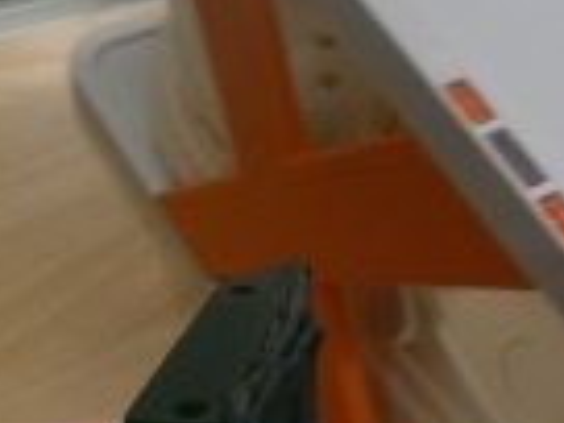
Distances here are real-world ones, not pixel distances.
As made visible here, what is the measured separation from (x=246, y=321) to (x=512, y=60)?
9.4 cm

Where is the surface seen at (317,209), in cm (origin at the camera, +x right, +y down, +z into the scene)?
(0.9, 0.0, 21.8)

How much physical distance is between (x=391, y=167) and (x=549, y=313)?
0.412ft

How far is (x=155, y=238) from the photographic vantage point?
0.338 m

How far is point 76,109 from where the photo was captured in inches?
14.58

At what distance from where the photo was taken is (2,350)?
30.8 centimetres

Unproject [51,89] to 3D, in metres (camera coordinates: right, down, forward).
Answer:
(-0.085, -0.046, 0.376)

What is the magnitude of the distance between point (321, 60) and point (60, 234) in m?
0.160

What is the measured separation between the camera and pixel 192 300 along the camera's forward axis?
0.324 metres

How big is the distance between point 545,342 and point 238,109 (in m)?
0.121

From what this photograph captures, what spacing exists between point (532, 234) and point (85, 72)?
0.260m

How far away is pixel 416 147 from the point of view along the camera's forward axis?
6.69 inches

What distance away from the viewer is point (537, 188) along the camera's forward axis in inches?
5.64

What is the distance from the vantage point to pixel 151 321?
0.318 meters

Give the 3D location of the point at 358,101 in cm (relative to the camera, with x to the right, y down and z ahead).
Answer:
(1.8, -2.4, 20.5)

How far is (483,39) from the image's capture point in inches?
6.51

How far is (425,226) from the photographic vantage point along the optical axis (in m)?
0.178
